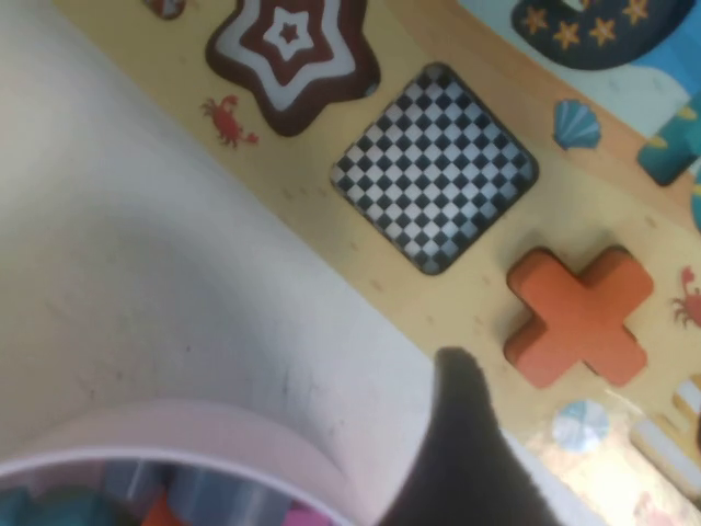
The spot at (644, 401) nearer to the lens than the spot at (81, 25)?
nope
For this image, determine the depth of the board at (312, 214). Tell me briefly.
The board at (312, 214) sits 14.2 cm from the camera.
What distance is there between the spot at (81, 25) and the board at (312, 214)? Answer in a sentence.
The vector from the spot at (81, 25) to the board at (312, 214) has a length of 6.0 cm.
How far do you reckon the spot at (666, 134) is from the spot at (644, 401)? Answer in a sentence.
The distance separating the spot at (666, 134) and the spot at (644, 401) is roughly 6.1 cm.
Which one is closer up, the spot at (159, 426) or the spot at (299, 425)? Answer in a sentence.
Of the spot at (159, 426) and the spot at (299, 425), the shallower in depth is the spot at (159, 426).
How far is the spot at (491, 315) from where the picture was taken? Answer in a sentence.
From the look of it, the spot at (491, 315) is 14.9 cm from the camera.
The spot at (666, 134) closer than 30 cm to the lens?
yep
